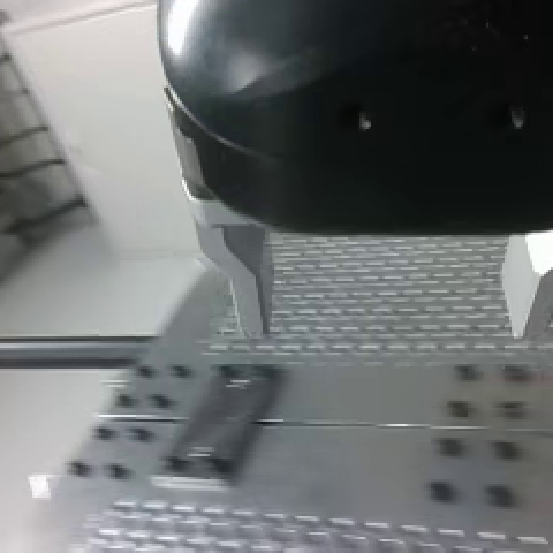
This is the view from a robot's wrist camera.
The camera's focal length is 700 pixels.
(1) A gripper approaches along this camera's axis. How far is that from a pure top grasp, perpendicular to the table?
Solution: 58°
